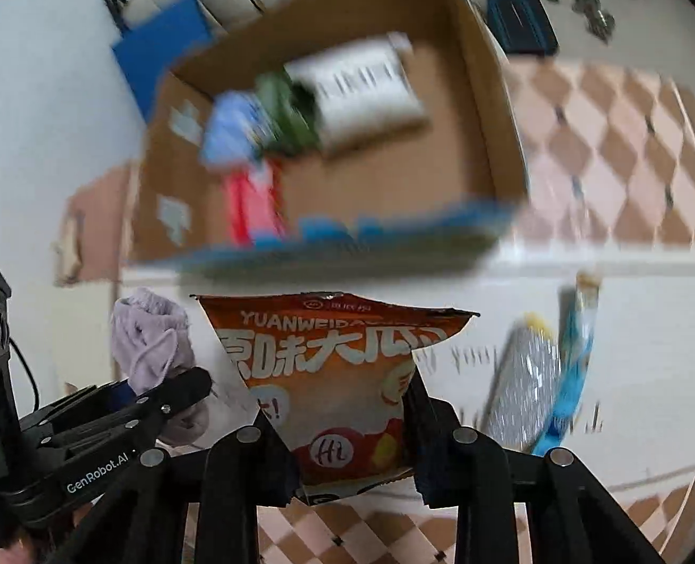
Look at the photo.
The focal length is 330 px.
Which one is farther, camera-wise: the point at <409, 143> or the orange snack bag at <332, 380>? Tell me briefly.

The point at <409, 143> sits farther back.

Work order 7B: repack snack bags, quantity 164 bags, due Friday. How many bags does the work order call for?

164 bags

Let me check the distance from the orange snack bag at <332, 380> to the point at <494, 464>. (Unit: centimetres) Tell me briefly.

Around 4.6 cm, point to point.

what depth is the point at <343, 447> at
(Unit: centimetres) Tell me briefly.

It's about 8.1 cm away.

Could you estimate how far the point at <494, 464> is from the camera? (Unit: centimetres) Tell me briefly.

It's roughly 6.2 cm from the lens.

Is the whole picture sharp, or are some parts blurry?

Some parts are blurry, especially the open box and its contents near the top.

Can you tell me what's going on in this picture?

A black gripper holds an orange snack bag over a white surface with a diamond-patterned covering, near an open cardboard box with several packaged items inside.

